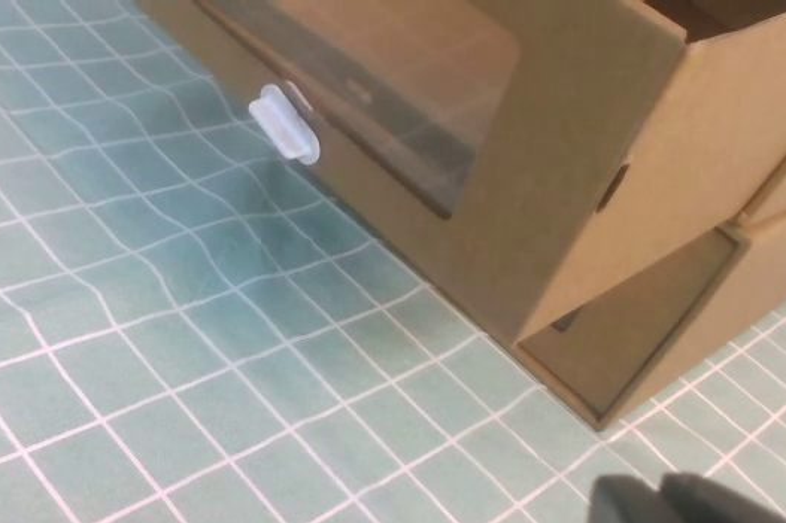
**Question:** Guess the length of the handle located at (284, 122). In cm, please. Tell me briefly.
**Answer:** Along its longest axis, the handle located at (284, 122) measures 3.8 centimetres.

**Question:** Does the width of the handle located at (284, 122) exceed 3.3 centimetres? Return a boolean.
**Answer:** false

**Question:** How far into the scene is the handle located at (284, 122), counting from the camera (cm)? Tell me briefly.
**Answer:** The distance between the lens and the handle located at (284, 122) is 36.1 centimetres.

